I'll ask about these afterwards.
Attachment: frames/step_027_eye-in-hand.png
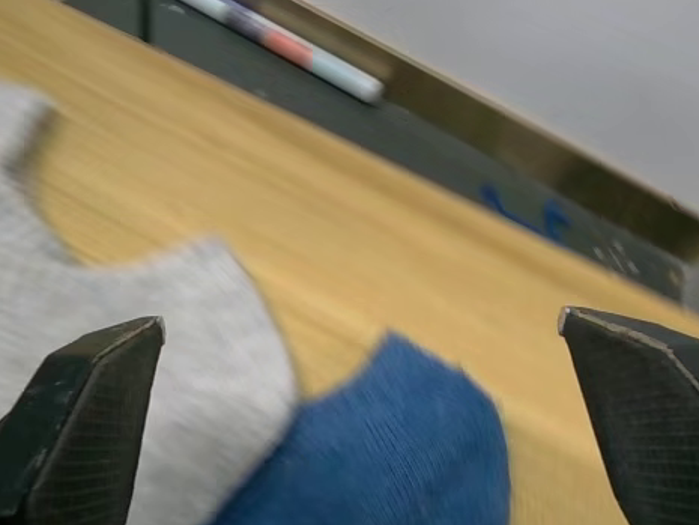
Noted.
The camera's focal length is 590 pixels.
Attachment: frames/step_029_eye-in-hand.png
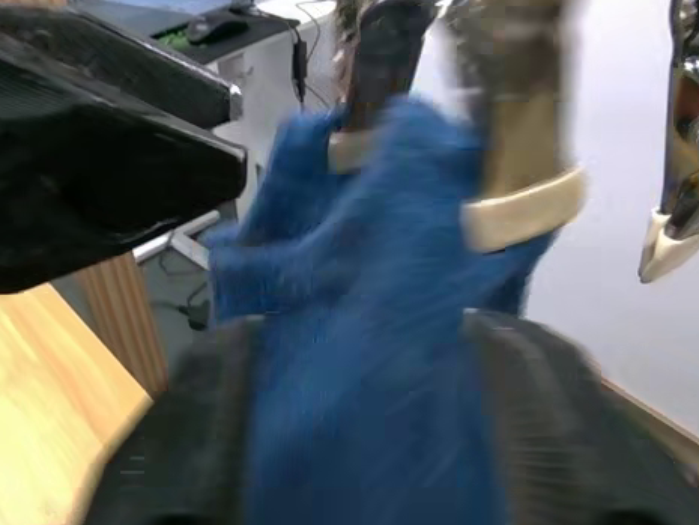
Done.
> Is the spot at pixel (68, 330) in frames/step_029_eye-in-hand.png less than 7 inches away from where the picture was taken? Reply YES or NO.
NO
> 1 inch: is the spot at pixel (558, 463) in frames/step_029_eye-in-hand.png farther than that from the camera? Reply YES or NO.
YES
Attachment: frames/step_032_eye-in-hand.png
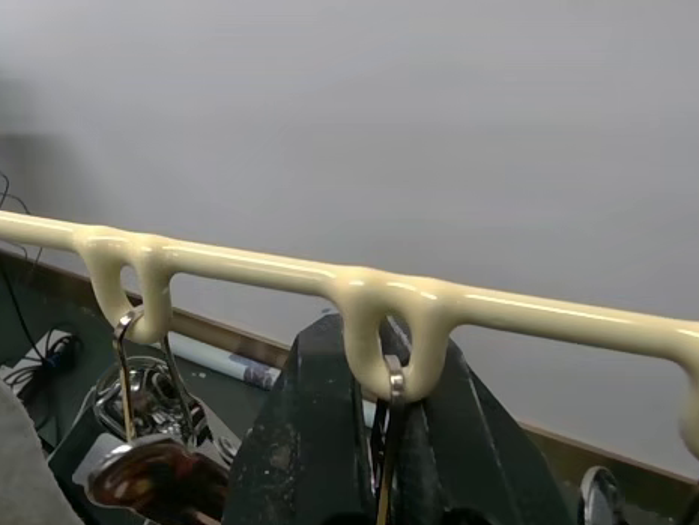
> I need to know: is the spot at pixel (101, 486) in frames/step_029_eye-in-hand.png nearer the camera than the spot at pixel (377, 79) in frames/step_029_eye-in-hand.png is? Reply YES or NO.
YES
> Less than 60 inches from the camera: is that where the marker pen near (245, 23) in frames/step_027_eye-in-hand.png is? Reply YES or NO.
YES
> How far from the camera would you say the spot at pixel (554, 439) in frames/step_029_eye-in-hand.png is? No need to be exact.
The camera is 3 inches from the spot at pixel (554, 439) in frames/step_029_eye-in-hand.png.
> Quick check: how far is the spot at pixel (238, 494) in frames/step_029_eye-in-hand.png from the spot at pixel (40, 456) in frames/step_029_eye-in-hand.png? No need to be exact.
Somewhere around 11 inches.
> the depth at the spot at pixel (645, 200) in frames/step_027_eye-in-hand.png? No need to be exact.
The spot at pixel (645, 200) in frames/step_027_eye-in-hand.png sits about 38 inches away.
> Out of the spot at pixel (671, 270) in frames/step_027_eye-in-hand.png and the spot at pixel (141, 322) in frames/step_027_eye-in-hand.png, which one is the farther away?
It would be the spot at pixel (671, 270) in frames/step_027_eye-in-hand.png.
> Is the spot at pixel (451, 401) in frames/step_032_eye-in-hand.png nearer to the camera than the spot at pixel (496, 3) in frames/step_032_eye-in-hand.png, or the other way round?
The closer one is the spot at pixel (451, 401) in frames/step_032_eye-in-hand.png.
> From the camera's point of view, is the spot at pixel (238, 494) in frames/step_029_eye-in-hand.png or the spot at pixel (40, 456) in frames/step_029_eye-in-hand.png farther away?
The spot at pixel (40, 456) in frames/step_029_eye-in-hand.png is deeper.
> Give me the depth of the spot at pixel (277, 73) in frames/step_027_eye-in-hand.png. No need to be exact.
Its depth is about 41 inches.
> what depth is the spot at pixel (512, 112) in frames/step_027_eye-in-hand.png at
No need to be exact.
38 inches, roughly.
